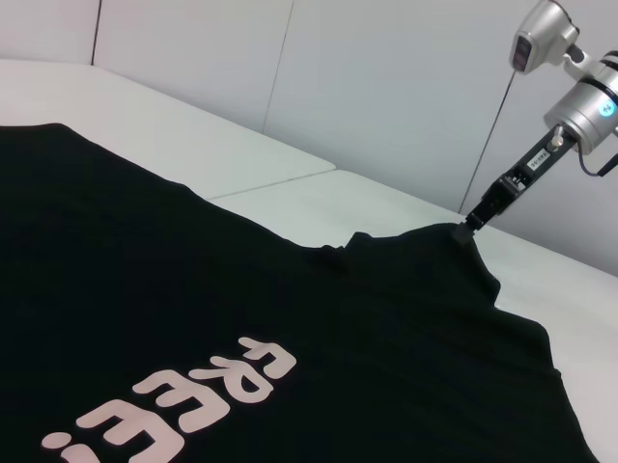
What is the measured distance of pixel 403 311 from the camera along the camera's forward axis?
1.607 feet

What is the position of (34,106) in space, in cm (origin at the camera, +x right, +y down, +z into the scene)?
(-34.0, -16.3, 75.5)

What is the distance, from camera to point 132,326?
1.231 ft

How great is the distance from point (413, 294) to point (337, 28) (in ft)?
1.635

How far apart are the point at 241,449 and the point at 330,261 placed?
0.842 feet

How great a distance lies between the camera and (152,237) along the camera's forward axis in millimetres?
499

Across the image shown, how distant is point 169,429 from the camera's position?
301mm

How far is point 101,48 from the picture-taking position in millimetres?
1056

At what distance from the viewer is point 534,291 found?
2.059 feet

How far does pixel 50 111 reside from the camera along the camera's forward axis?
2.468 ft

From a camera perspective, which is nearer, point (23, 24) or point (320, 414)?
point (320, 414)

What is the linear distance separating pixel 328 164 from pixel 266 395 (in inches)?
23.05

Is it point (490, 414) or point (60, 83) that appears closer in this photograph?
point (490, 414)

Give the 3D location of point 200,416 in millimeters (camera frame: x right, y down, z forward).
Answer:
(-54, 97, 315)

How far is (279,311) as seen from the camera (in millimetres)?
437

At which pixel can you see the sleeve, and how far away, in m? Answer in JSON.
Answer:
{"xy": [454, 253], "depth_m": 0.580}

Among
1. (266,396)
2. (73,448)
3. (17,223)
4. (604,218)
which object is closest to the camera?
(73,448)

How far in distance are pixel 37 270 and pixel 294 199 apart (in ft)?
1.137
